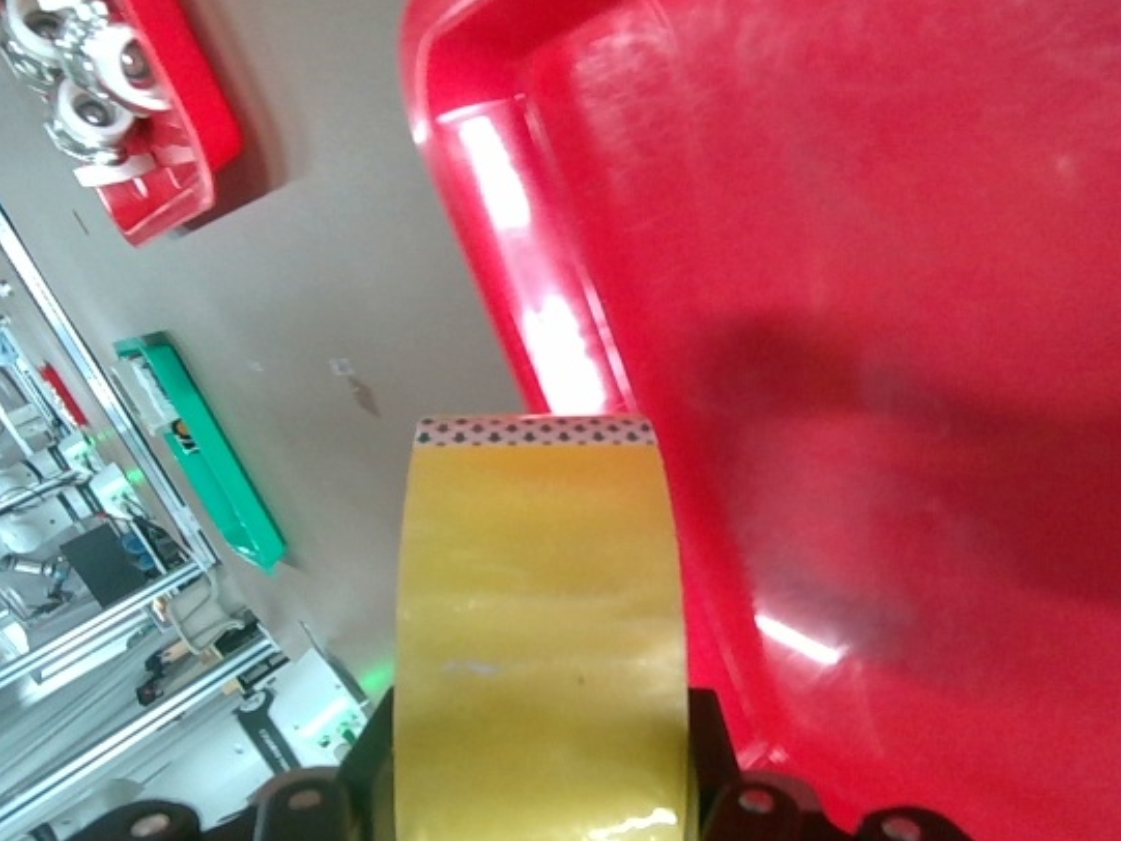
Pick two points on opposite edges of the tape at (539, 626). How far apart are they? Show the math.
True size ≈ 4.8 cm
Edge pixels: (396, 674), (684, 674)
Apparent size = 684 − 396 = 288 px
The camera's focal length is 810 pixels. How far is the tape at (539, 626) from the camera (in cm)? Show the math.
Depth = focal length × true size ÷ apparent size = 810 × 4.8 ÷ 288 = 13.5 cm
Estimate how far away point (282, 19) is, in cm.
34.1
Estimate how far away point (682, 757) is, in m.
0.132
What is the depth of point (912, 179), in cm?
17.0
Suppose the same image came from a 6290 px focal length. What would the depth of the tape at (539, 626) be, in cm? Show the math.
Depth = focal length × true size ÷ apparent size = 6290 × 4.8 ÷ 288 = 104.8 cm
